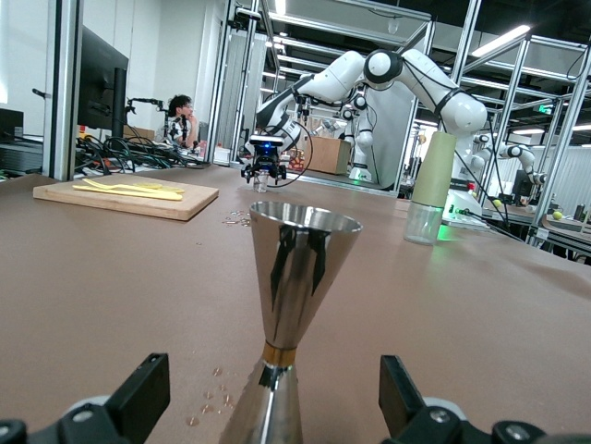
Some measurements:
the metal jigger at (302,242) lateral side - Right.
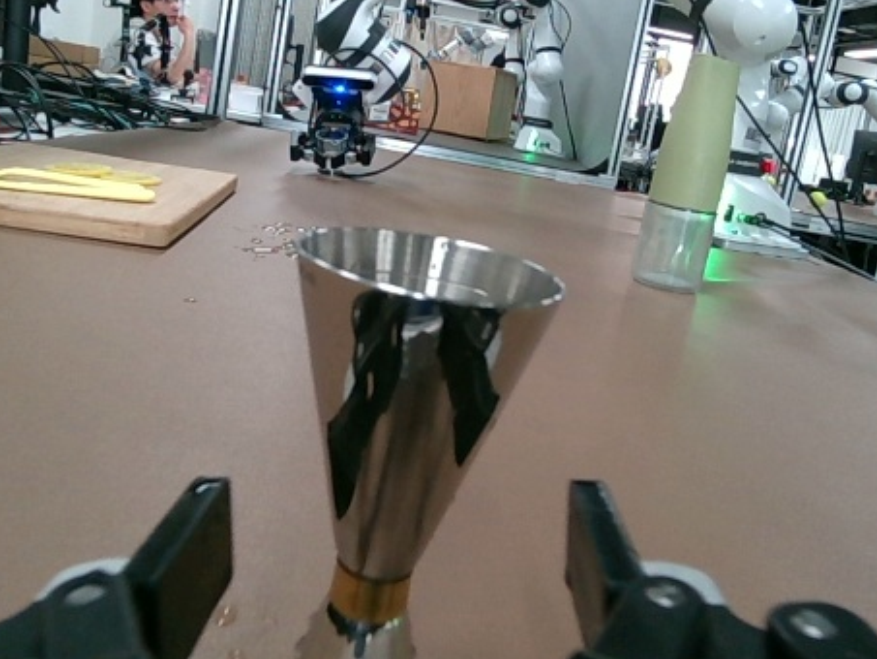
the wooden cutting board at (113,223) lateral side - Left.
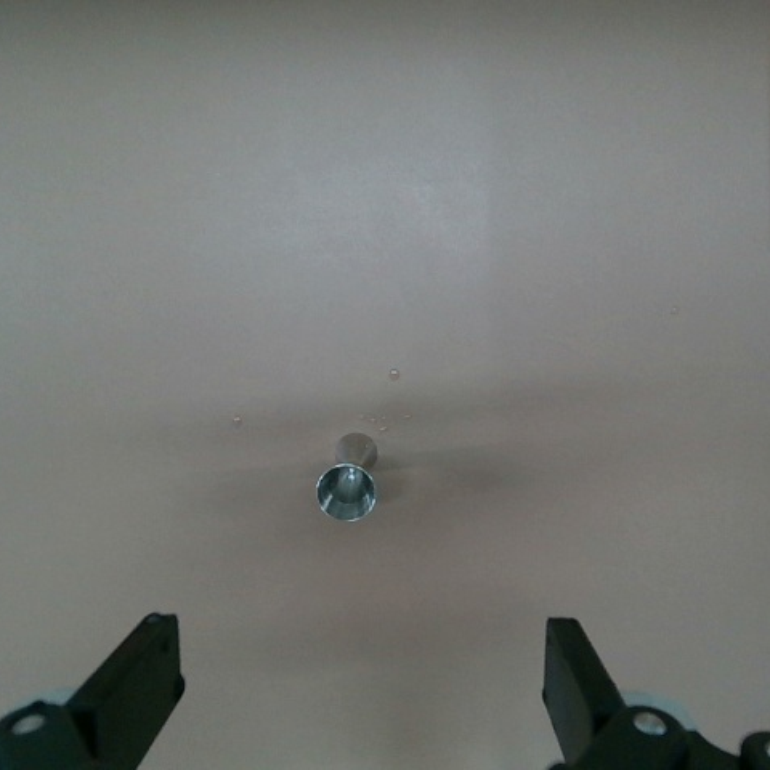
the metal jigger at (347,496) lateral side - Left.
